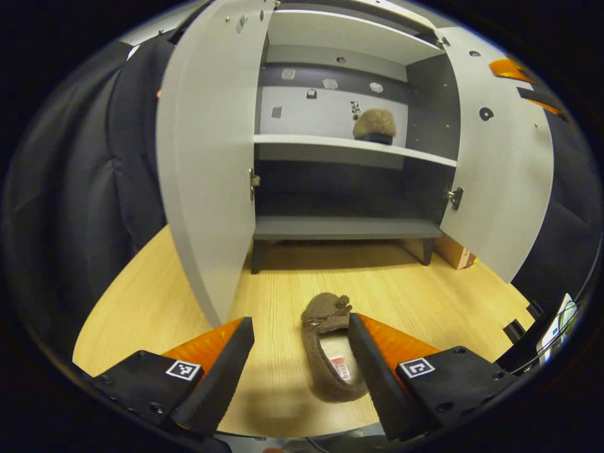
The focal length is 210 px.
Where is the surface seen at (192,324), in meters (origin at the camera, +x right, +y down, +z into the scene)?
(-0.211, 0.215, 0.306)

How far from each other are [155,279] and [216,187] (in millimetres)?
414

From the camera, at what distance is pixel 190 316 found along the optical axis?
0.322 meters

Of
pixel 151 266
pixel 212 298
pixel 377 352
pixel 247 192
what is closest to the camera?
pixel 377 352

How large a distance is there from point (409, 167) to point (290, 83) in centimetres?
49.8

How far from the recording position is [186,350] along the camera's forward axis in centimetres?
7.9

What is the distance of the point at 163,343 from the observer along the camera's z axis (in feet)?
0.810

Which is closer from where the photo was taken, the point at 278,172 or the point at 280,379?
the point at 280,379

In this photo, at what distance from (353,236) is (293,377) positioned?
1.066 feet

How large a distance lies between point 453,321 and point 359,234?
321 millimetres

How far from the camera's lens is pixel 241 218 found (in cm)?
28.7

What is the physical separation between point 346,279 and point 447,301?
265 mm

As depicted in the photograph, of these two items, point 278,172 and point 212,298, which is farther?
point 278,172

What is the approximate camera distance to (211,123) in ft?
0.459

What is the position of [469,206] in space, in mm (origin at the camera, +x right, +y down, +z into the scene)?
(383, -53, 342)

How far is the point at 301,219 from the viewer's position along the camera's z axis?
0.456 m

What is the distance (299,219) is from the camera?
45.5 centimetres

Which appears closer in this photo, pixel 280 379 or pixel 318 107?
pixel 280 379

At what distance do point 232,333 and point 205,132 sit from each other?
173mm

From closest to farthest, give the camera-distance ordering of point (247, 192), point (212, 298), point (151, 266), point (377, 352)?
1. point (377, 352)
2. point (212, 298)
3. point (247, 192)
4. point (151, 266)

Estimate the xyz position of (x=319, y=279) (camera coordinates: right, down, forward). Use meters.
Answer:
(0.039, 0.136, 0.439)

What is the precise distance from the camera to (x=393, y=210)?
542 mm

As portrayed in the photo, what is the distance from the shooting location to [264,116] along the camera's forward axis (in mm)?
530
